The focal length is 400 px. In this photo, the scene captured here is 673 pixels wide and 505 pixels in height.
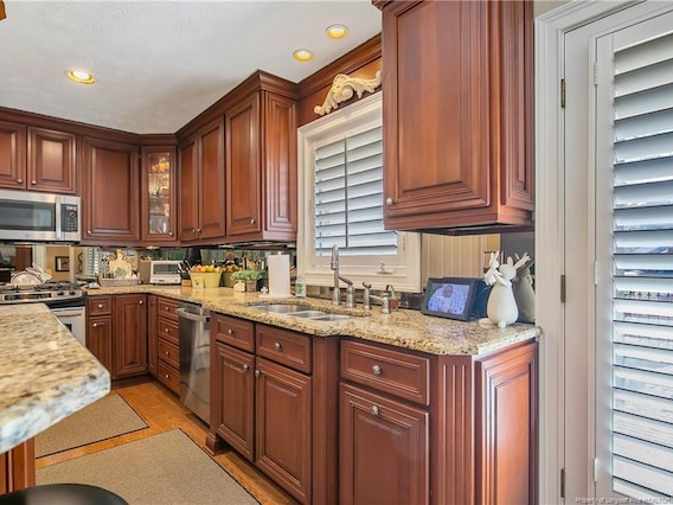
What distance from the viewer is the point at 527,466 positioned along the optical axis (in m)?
1.58

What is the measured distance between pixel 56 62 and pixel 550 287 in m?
3.10

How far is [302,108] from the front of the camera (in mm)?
2863

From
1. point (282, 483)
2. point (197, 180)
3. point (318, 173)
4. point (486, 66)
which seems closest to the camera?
point (486, 66)

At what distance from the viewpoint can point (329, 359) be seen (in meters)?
1.68

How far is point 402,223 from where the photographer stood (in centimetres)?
180

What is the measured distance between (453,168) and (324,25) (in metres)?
1.16

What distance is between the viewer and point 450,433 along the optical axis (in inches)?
52.2

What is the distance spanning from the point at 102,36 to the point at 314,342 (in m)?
2.07

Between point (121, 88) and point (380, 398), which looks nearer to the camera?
point (380, 398)

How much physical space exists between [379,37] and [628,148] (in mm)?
1383

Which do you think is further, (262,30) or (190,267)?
(190,267)

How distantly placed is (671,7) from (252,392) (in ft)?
7.42

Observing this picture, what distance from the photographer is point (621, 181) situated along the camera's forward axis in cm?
141

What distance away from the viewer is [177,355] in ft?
10.3

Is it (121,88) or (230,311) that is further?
(121,88)

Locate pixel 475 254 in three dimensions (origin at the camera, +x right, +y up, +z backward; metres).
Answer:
(0.67, -0.01, -1.95)

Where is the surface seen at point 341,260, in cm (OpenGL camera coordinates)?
(3, -5, -256)

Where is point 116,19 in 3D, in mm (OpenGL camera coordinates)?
(-1149, 1215, -2059)

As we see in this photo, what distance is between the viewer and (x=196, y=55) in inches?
95.9

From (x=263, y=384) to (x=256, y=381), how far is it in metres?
0.07

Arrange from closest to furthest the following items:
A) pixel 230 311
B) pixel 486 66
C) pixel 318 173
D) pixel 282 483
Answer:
pixel 486 66 → pixel 282 483 → pixel 230 311 → pixel 318 173

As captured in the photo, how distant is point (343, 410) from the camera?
166 centimetres
